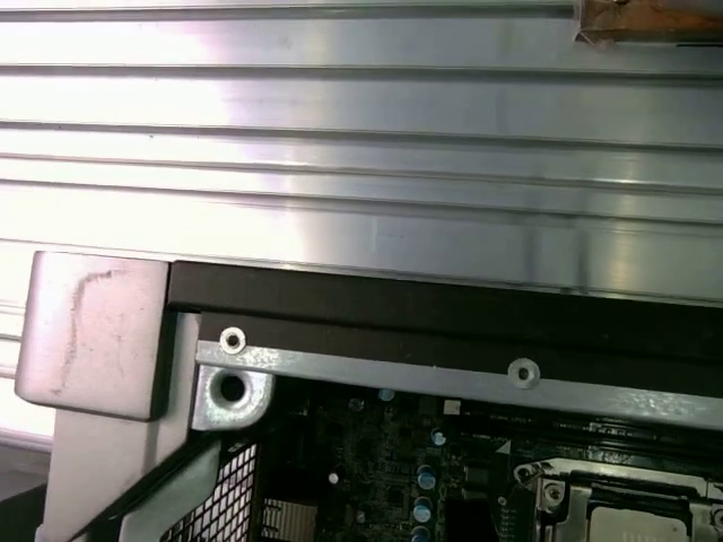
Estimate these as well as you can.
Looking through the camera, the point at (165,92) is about 267 mm away.
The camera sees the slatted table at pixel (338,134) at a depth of 252 mm.
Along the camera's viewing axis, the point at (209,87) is 263 mm out.
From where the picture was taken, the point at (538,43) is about 239 mm away.
